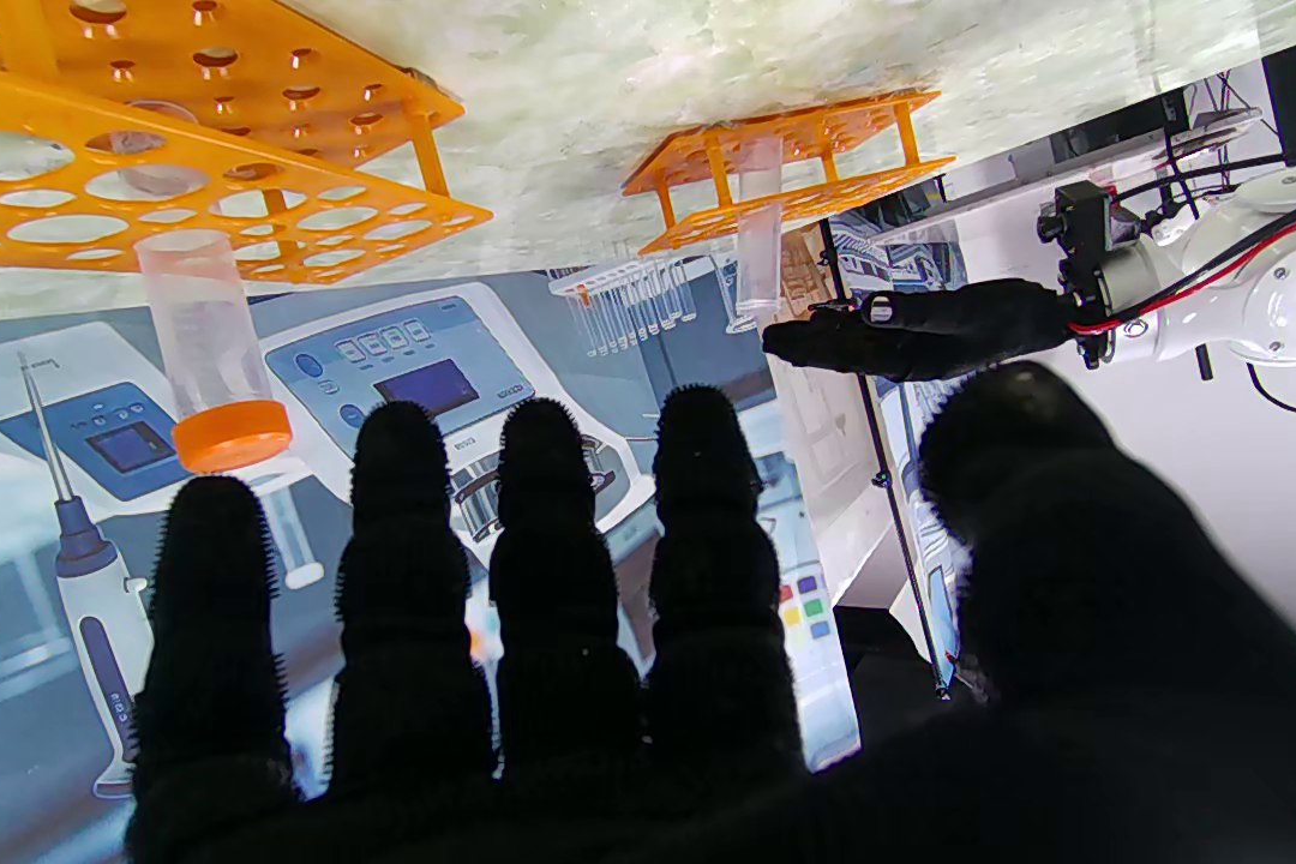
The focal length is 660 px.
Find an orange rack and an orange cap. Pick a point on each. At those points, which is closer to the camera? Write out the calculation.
Orange rack: pixel (827, 130), depth ~ 46.4 cm
Orange cap: pixel (229, 436), depth ~ 20.3 cm
Comparison: 20.3 < 46.4
Closer: orange cap
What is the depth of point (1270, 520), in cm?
280.0
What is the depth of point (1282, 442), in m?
2.662
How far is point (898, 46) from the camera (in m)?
0.361
